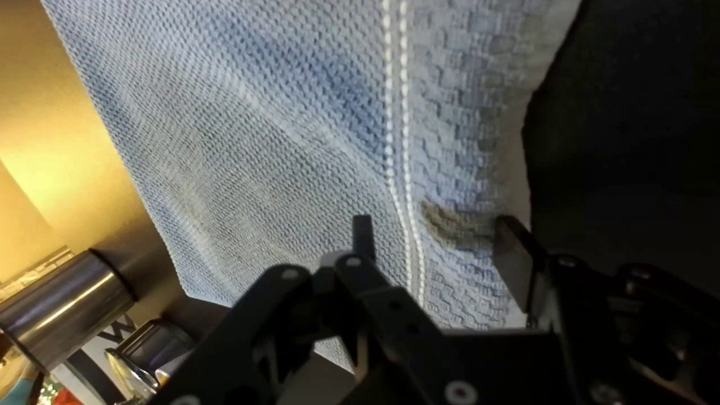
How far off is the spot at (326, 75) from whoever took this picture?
roughly 176 mm

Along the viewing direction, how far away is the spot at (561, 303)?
roughly 99 mm

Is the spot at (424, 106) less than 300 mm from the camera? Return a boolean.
true

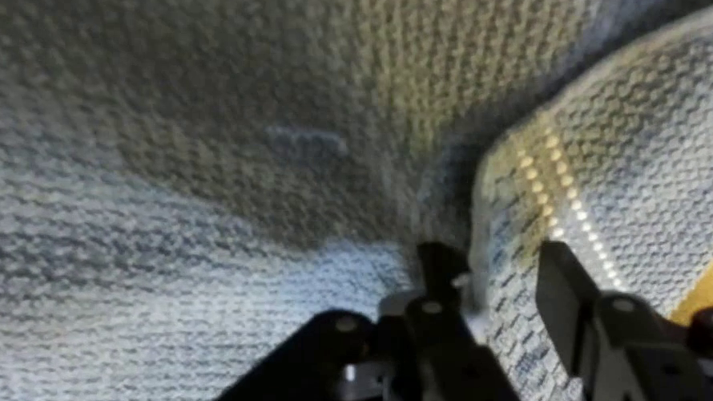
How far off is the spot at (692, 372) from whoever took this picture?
roughly 93 mm

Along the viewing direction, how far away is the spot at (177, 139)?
roughly 133 mm

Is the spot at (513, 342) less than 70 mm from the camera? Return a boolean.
false

